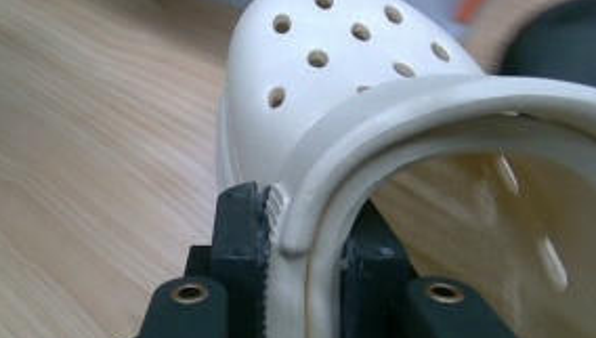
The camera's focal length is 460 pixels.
**depth from camera for the clog at (334, 61)
Measure in mm.**
126 millimeters.

**is the camera less than 100 millimeters away from the spot at (496, 7)
Answer yes or no.**
No.

**The spot at (422, 93) and the spot at (141, 292): which is further from the camera?**
The spot at (141, 292).

**Depth to the spot at (206, 74), please. Measure in mm.**
259 millimeters.

**Is the spot at (313, 1) in excess of 300 millimeters from the lens? Answer yes or no.**
No.

**Distance between the clog at (334, 61) and the spot at (313, 1) please
Measure in mm.**
44 millimeters.

**how far away is the spot at (338, 215) from the spot at (422, 93)
Measure in mm.**
26 millimeters.

